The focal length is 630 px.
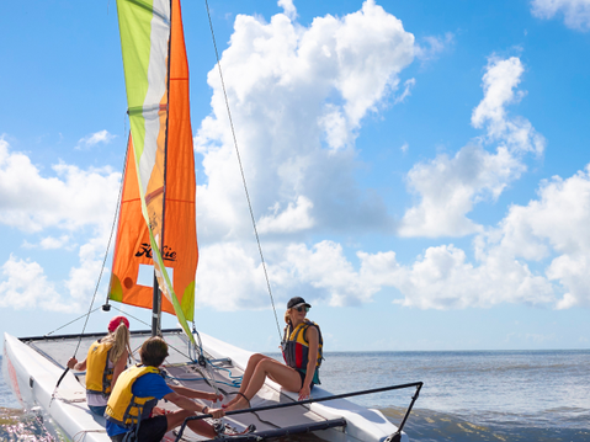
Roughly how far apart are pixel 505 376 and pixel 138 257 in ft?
61.6

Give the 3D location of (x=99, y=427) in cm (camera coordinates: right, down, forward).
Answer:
(-192, 211, 675)

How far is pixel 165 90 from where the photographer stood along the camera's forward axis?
909 centimetres

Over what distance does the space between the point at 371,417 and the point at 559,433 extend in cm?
409

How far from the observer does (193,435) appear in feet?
21.0

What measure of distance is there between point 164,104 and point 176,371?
3.73 metres

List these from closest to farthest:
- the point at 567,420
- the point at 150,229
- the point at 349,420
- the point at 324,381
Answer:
the point at 349,420, the point at 150,229, the point at 567,420, the point at 324,381

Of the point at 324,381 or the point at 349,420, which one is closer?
the point at 349,420

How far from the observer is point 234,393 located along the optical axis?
24.9 feet

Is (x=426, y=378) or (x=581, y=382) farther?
(x=426, y=378)

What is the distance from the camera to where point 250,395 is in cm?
715

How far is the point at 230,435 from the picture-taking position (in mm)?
6210

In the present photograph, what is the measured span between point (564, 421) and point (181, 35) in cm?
898

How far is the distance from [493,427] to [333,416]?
4.14 m

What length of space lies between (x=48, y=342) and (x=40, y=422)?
2.35 m

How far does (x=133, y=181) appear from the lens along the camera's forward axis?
35.6ft

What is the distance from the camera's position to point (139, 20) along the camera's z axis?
879 centimetres

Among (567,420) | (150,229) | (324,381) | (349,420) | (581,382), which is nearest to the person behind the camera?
(349,420)

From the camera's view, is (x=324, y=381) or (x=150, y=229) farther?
(x=324, y=381)

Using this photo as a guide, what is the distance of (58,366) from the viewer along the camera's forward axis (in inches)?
366

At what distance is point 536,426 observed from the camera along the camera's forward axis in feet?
31.7

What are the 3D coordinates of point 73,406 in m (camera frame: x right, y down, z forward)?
(-2.42, 2.11, 7.55)

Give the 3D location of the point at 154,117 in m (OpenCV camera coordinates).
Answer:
(-1.82, -1.39, 8.97)
